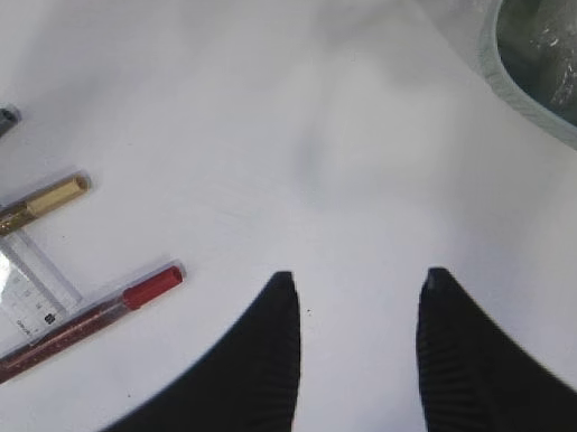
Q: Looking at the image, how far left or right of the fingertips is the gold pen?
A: Best guess: 177mm to the left.
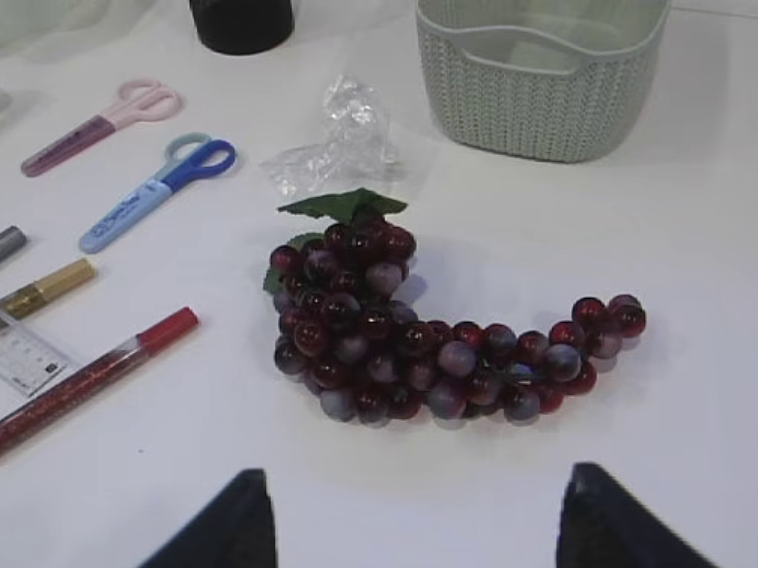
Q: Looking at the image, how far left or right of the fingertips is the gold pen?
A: Best guess: 217mm to the left.
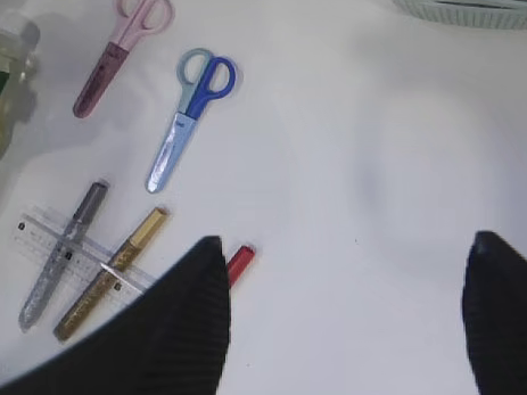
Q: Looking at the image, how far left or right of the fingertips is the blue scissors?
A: Best guess: 110mm to the left.
